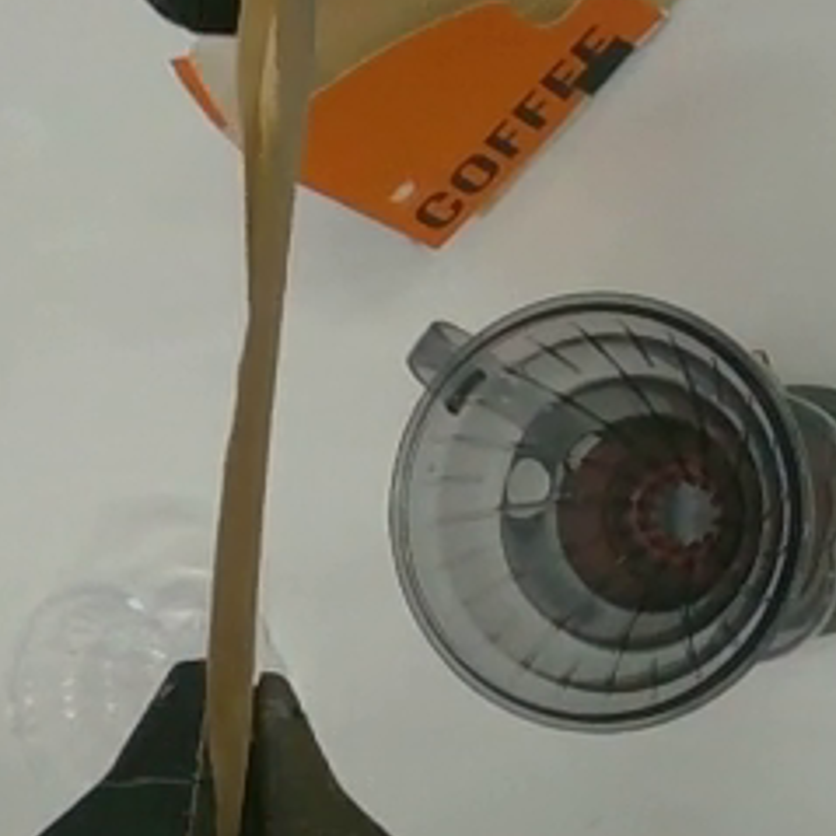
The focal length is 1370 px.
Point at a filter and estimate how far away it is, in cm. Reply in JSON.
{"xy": [627, 515], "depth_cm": 39.0}
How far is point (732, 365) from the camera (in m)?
0.309
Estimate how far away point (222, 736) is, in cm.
11.9
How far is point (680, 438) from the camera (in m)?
0.364
